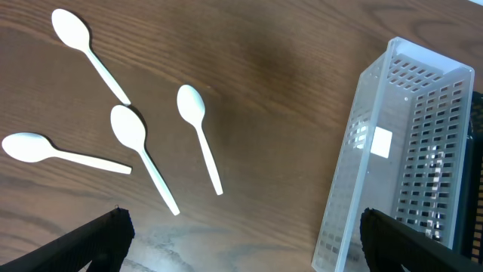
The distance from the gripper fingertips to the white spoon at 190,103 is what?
Roughly 29cm.
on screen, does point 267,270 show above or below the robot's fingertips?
Below.
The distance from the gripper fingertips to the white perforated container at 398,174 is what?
Roughly 38cm.
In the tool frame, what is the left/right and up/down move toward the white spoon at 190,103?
Left by 8cm / down by 4cm.
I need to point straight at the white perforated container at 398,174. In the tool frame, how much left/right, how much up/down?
Right by 25cm / down by 15cm.
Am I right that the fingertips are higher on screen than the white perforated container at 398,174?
No.
